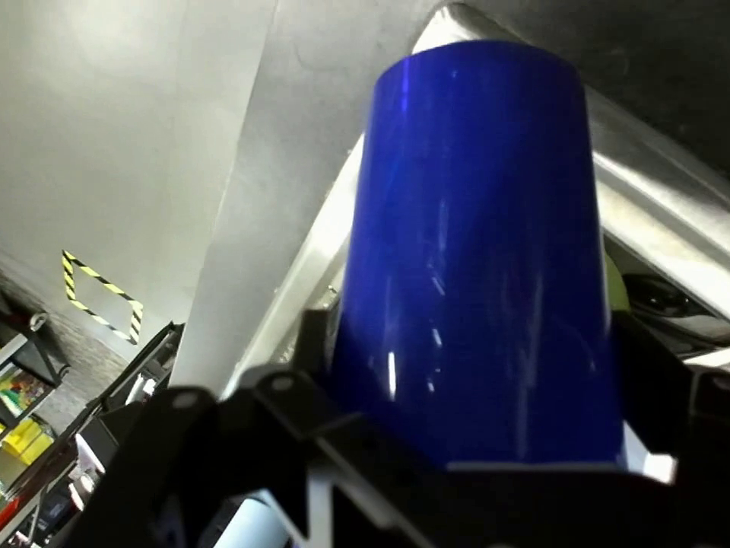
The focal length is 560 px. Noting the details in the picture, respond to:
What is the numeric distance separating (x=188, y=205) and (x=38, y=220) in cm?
91.9

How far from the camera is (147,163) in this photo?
5.598 feet

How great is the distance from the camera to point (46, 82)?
167.1cm

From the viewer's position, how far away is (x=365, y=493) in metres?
0.084

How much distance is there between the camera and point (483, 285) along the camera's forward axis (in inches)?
4.66

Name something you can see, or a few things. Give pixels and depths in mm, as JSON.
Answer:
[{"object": "blue cup", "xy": [477, 229], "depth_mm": 122}]

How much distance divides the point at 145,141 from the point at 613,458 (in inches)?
68.42

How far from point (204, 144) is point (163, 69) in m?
0.213

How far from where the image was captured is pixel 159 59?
1414 millimetres

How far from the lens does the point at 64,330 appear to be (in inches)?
113.67

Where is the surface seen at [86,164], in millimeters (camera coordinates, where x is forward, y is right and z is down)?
(1855, -928, -364)

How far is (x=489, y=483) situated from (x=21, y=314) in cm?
341.6

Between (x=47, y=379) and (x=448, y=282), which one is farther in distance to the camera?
(x=47, y=379)

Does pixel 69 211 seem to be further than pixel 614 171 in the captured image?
Yes

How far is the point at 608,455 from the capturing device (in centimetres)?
11.3

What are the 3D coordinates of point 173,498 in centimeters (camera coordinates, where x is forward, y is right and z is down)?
(8.6, -3.0, 3.5)

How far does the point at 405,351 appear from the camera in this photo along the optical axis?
118 mm

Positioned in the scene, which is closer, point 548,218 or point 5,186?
point 548,218
